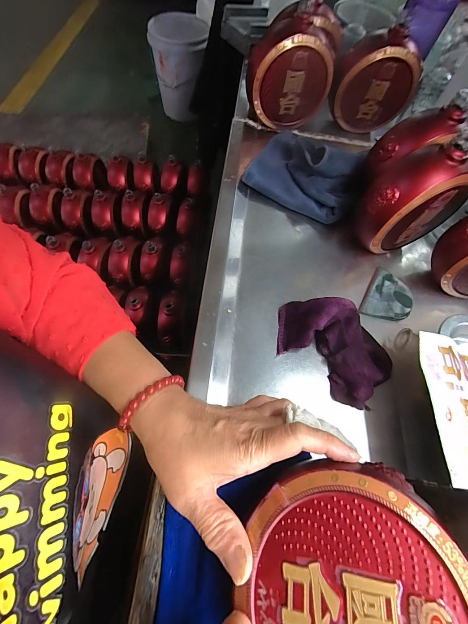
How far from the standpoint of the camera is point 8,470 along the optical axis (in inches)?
6.47

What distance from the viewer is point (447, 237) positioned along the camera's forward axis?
1.161 feet

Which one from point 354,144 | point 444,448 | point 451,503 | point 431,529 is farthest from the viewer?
point 354,144

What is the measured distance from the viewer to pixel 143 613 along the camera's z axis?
191mm

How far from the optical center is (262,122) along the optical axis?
507 millimetres

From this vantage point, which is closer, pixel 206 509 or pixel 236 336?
pixel 206 509

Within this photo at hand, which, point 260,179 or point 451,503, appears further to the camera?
point 260,179

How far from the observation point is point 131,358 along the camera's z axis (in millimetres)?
242

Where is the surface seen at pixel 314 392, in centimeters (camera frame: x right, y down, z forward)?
(9.1, 9.1, 31.6)

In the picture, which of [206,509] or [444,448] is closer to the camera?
[206,509]

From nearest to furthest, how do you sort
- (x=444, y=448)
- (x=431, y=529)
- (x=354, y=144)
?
(x=431, y=529) → (x=444, y=448) → (x=354, y=144)

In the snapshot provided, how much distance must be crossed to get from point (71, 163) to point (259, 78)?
68.3cm

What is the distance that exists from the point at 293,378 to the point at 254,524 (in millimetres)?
167

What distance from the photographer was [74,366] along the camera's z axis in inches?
9.83

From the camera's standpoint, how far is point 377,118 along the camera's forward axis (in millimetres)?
522

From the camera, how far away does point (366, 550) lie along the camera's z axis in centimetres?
15.7

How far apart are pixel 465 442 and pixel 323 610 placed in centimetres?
17.6

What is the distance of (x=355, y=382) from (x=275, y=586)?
0.197 m

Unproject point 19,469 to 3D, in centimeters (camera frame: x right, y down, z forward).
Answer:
(-13.0, 9.6, 16.9)

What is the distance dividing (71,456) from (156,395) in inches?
2.83

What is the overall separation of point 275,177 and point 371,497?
435 mm

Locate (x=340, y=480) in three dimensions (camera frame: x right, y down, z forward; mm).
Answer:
(67, 105, 174)

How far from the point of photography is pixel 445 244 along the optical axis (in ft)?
1.177
